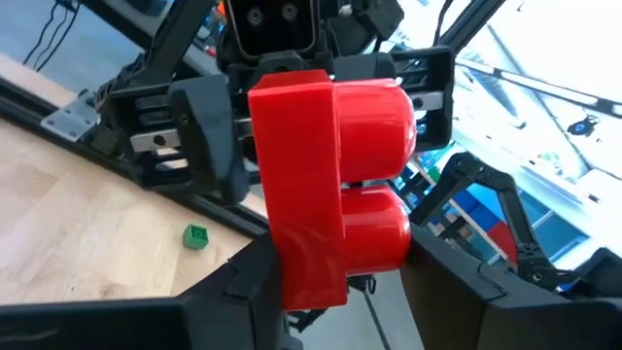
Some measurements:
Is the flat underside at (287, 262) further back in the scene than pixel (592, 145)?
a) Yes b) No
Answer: b) No
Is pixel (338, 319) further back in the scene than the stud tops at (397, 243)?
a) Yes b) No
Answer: a) Yes
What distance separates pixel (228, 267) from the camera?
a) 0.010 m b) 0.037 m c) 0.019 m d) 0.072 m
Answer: d) 0.072 m
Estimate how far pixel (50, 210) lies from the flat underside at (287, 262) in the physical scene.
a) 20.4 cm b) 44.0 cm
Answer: b) 44.0 cm
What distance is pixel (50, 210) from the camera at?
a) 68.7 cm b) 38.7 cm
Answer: b) 38.7 cm
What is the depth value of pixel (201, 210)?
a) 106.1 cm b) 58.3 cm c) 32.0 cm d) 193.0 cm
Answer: b) 58.3 cm
